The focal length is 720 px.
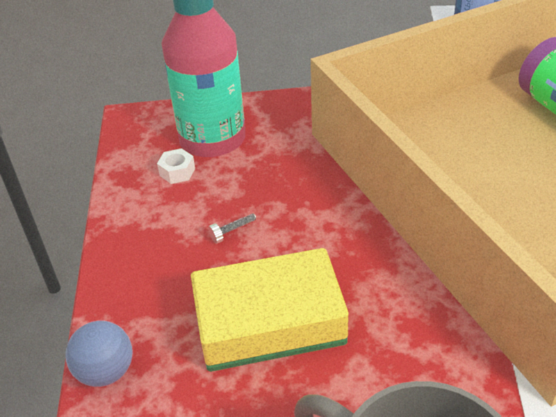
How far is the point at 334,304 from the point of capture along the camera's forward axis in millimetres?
445

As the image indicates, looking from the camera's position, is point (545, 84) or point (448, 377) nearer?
point (448, 377)

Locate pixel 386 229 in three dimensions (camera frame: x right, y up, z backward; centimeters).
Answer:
(8.1, -1.5, -53.6)

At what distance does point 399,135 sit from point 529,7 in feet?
0.75

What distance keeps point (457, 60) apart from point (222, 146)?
0.722 feet

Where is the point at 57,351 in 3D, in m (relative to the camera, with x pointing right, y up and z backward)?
(-0.461, -0.298, -1.501)

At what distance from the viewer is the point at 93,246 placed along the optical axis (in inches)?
21.17

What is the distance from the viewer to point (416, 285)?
495 mm

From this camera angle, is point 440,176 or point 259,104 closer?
point 440,176

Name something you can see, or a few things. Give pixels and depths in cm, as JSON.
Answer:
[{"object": "nut", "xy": [176, 166], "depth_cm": 58.0}, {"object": "ball", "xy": [99, 353], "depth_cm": 42.3}, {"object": "bottle", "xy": [203, 79], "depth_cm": 55.5}, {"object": "bolt", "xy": [230, 226], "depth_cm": 53.3}]

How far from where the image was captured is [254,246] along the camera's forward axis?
529 mm

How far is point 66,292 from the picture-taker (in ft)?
5.30

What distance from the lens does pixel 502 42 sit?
64.1cm

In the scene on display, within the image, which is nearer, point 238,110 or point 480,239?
point 480,239

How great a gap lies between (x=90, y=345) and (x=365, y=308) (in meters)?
0.18

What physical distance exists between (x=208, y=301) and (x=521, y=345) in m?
0.19

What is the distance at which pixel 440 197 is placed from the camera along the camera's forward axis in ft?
1.50

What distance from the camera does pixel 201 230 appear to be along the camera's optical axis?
1.786ft
